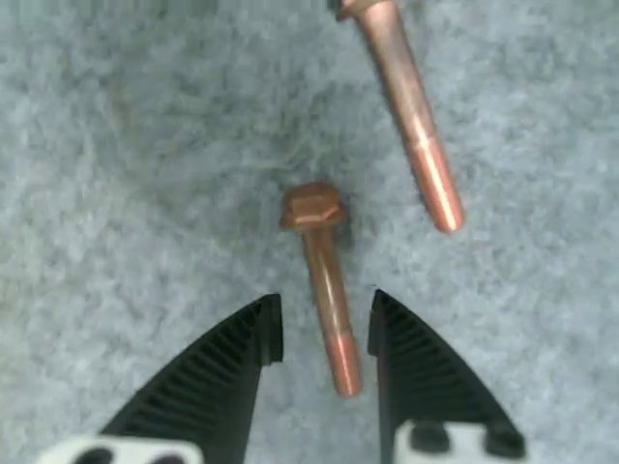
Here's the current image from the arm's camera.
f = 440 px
The copper bolt at [323, 281] is at a depth of 0.136 m.
From where the picture was taken, the point at [528, 78] is about 0.125 m away.
Straight-line distance, the point at [316, 228] to the copper bolt at [323, 281]: 0.018 m.
The point at [99, 259] has a depth from the camera of 0.146 m.
Of the point at [174, 67] and the point at [152, 304], the one with the larger depth is the point at [152, 304].
The point at [508, 298] has a depth from the camera of 0.145 m.
Relative to the camera, the point at [58, 161] sits at a depth of 0.137 m.
